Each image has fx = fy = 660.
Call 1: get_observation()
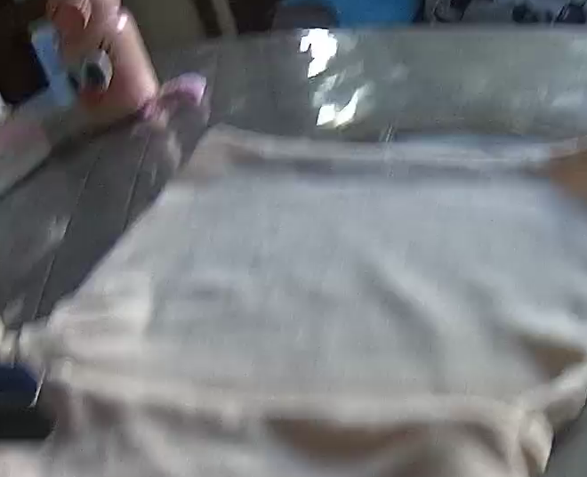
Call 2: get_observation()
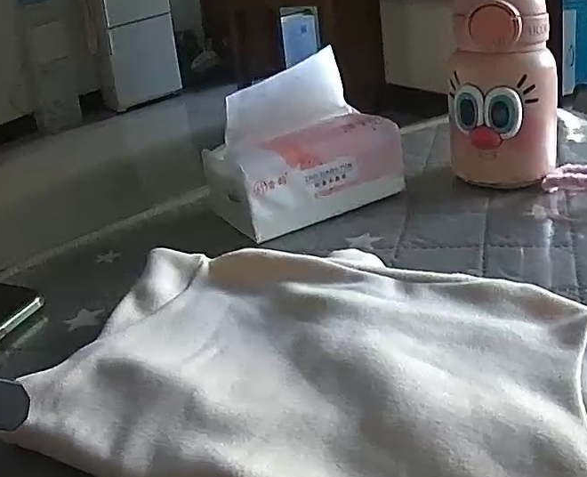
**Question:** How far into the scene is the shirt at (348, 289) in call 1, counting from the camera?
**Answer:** 30.5 centimeters

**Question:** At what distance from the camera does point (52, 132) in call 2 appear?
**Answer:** 434.1 centimeters

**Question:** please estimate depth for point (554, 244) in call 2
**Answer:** 38.8 centimeters

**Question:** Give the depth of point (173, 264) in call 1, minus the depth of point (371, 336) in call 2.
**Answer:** 9.4 centimeters

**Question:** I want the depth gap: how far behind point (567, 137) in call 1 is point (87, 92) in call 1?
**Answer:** 26.5 centimeters

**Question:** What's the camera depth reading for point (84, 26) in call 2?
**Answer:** 425.6 centimeters

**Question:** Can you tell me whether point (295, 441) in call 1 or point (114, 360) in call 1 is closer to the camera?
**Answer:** point (295, 441) in call 1

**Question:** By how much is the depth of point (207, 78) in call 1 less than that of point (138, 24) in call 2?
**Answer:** 346.9 centimeters

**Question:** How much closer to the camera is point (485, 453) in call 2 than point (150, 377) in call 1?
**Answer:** 8.8 centimeters

